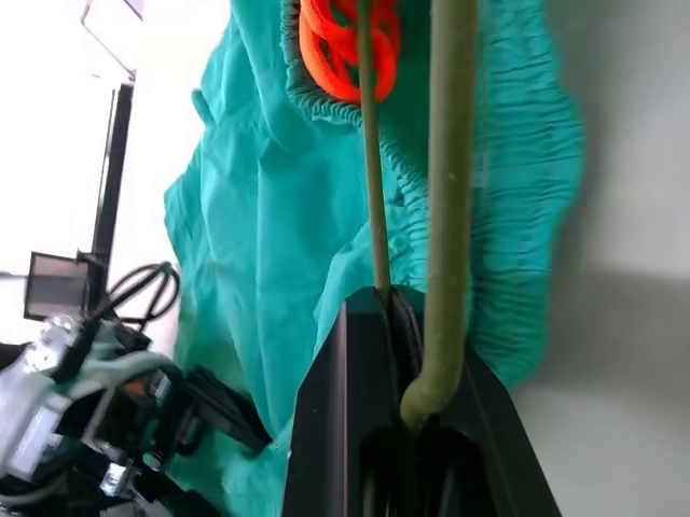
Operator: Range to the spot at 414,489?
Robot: approx. 61mm
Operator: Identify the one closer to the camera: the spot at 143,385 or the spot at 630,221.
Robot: the spot at 630,221
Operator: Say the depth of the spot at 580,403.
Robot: approx. 106mm
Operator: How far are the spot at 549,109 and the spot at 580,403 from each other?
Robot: approx. 74mm
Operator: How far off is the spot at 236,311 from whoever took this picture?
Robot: approx. 225mm
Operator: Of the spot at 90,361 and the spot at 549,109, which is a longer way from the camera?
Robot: the spot at 90,361
